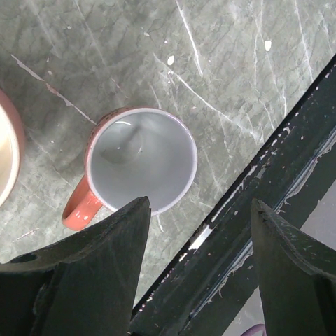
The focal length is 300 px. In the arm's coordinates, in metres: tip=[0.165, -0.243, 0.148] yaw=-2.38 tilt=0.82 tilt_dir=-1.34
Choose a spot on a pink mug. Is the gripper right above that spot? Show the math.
Pink mug: at (140, 158)
Spot straight below the gripper: (134, 163)
Gap right in the picture ~ 0.005 m
Gap up in the picture ~ 0.004 m
Picture right, in the arm's axes = (cos(yaw), sin(yaw)) = (cos(-2.38), sin(-2.38)) = (-0.724, -0.690)
Picture up, in the arm's axes = (-sin(yaw), cos(yaw)) = (0.690, -0.724)
Move = gap right * picture right + gap up * picture up = 0.005 * (-0.724, -0.690) + 0.004 * (0.690, -0.724) = (-0.001, -0.006) m
Goal = tip + move = (0.165, -0.243) + (-0.001, -0.006) = (0.164, -0.249) m
Distance to move = sqrt((-0.001)**2 + (-0.006)**2) = 0.006 m
Lined up (within 0.02 m)? 0.006 < 0.02, so yes
